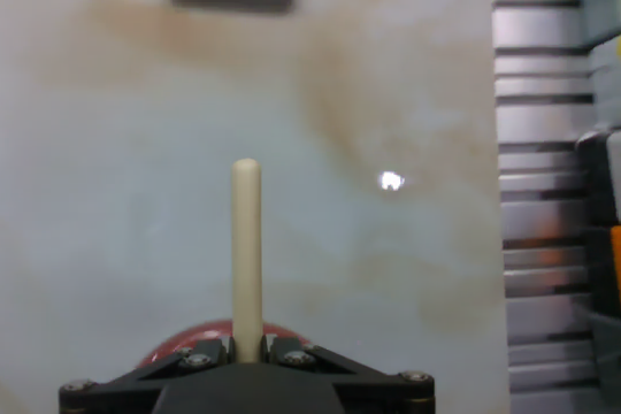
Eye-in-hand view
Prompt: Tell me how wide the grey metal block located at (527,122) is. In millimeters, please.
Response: 31 mm

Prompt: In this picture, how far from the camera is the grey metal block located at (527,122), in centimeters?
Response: 43.8 cm

